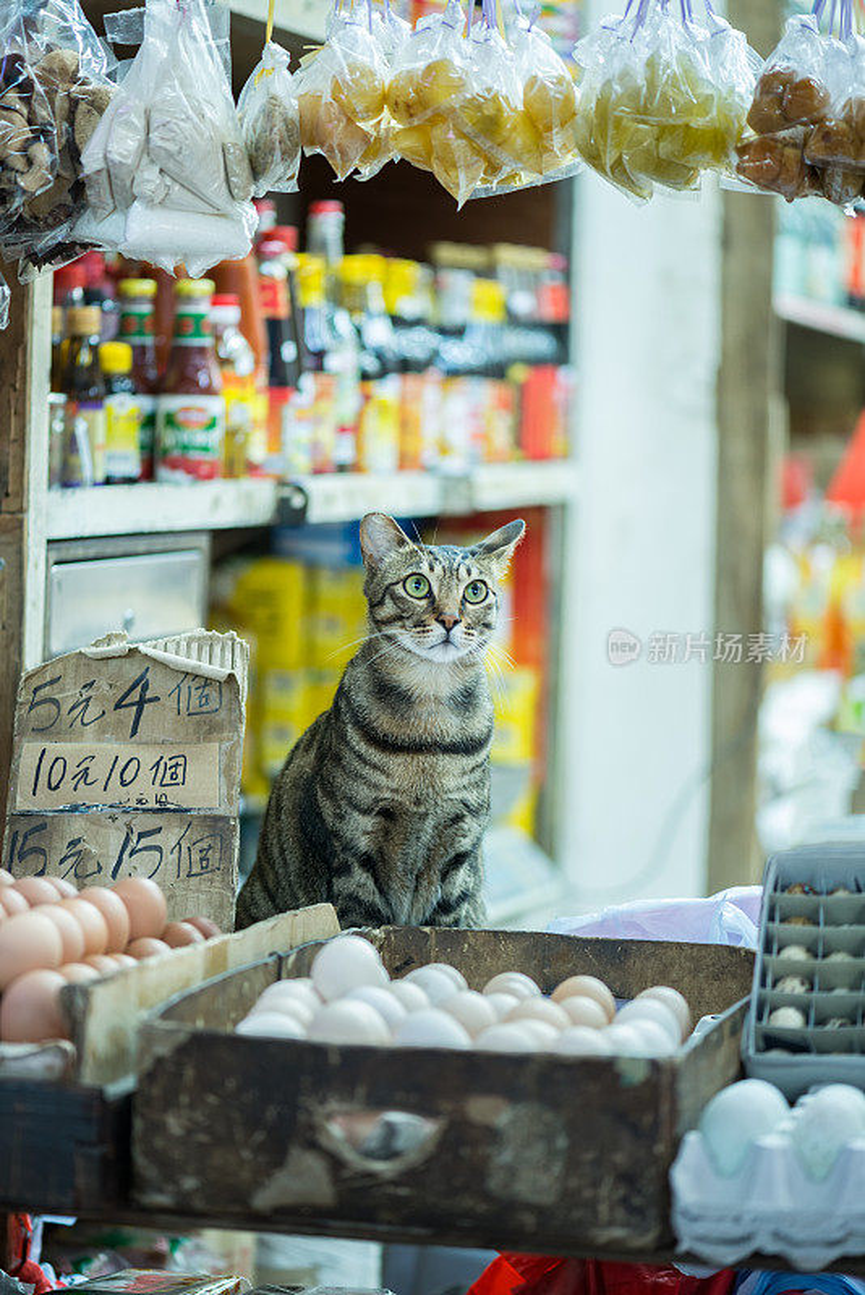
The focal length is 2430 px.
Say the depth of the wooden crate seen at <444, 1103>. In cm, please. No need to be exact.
173
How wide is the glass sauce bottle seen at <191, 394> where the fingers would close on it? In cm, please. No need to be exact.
7
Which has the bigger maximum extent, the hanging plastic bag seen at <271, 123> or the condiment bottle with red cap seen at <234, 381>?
condiment bottle with red cap
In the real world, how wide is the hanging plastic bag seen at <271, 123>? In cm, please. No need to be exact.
5
